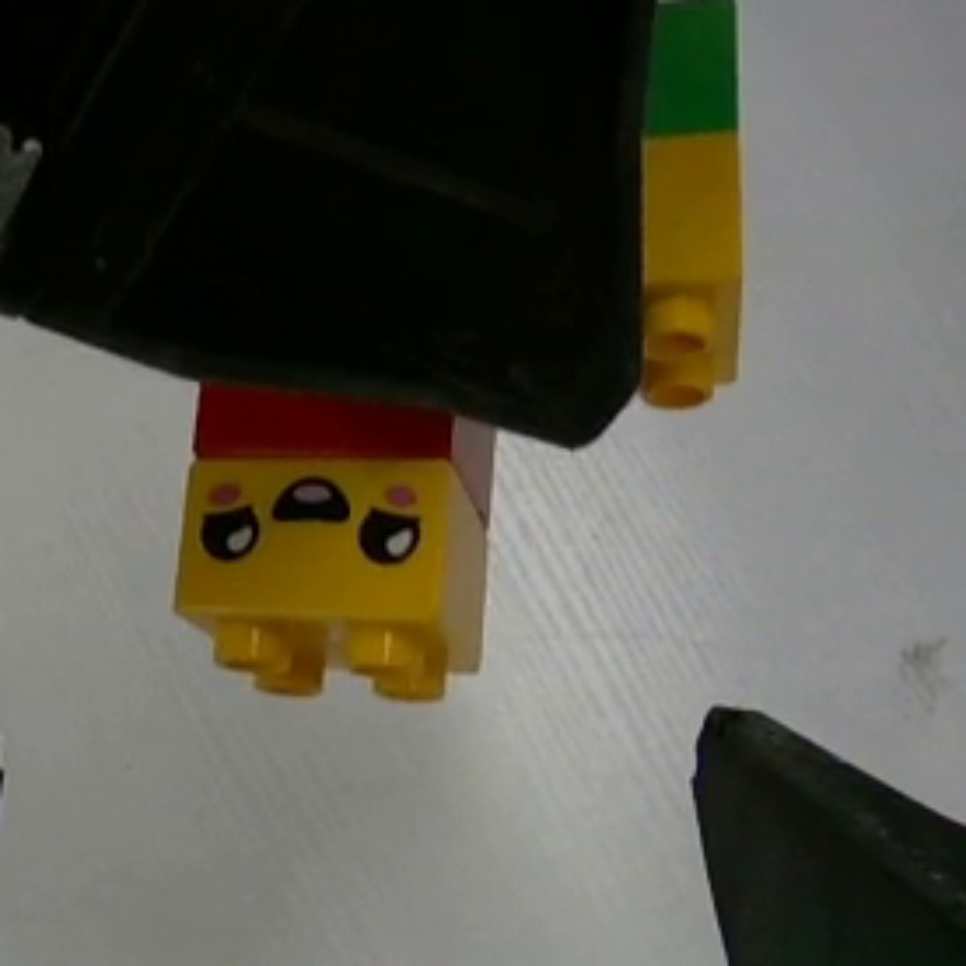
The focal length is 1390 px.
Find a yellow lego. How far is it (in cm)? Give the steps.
Position in the image: (323, 565)
Edge pixels: (330, 460), (330, 663)
Size in the image = 663 − 460 = 203 px
Actual size ≈ 2.4 cm
Depth = focal length × actual size ÷ size in the image = 1390 × 2.4 ÷ 203 = 16.4 cm
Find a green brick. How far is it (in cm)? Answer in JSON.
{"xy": [694, 33], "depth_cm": 16.3}
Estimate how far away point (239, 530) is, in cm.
16.0
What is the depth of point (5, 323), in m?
0.399
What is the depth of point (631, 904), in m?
0.345
